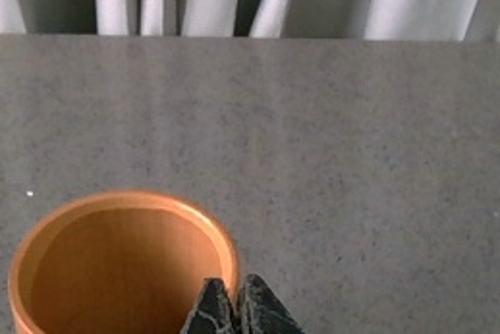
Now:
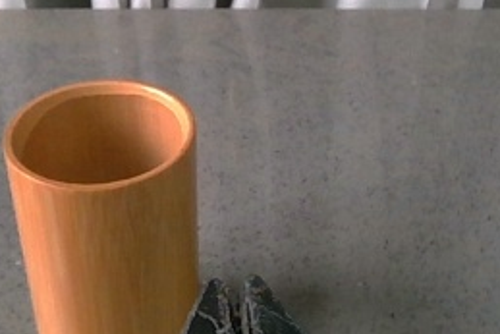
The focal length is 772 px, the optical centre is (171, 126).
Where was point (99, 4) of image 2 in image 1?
[106, 30]
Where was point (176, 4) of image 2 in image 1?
[191, 32]
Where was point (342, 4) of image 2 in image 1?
[371, 35]
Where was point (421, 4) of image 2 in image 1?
[458, 36]
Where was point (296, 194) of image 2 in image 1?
[331, 276]
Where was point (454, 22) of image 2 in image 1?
[494, 58]
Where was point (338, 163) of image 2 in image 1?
[376, 236]
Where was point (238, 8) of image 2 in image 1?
[258, 37]
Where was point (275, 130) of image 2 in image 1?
[304, 192]
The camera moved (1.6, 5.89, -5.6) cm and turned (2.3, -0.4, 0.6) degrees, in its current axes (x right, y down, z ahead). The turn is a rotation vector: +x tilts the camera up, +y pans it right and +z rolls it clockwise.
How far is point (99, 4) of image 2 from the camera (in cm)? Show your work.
Match in image 1: (106, 30)
Lens distortion: small
With the camera's turn undone = (106, 30) rotated by (-2.3, 0.4, -0.6) degrees = (111, 62)
Disparity in y = 62 - 4 = 58 px
Pixels from centre = 62 - 126 = -64 px
Depth = (focal length * move down - pixels from centre * move ahead) / disparity = (772 * 5.89 - (-64) * (-5.6)) / 58 = (4547.08 - 358.4) / 58 = 4188.68 / 58 = 72.2 cm
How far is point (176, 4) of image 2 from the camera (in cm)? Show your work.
Match in image 1: (191, 32)
Lens distortion: small
With the camera's turn undone = (191, 32) rotated by (-2.3, 0.4, -0.6) degrees = (195, 63)
Disparity in y = 63 - 4 = 59 px
Pixels from centre = 63 - 126 = -63 px
Depth = (focal length * move down - pixels from centre * move ahead) / disparity = (772 * 5.89 - (-63) * (-5.6)) / 59 = (4547.08 - 352.8) / 59 = 4194.28 / 59 = 71.1 cm
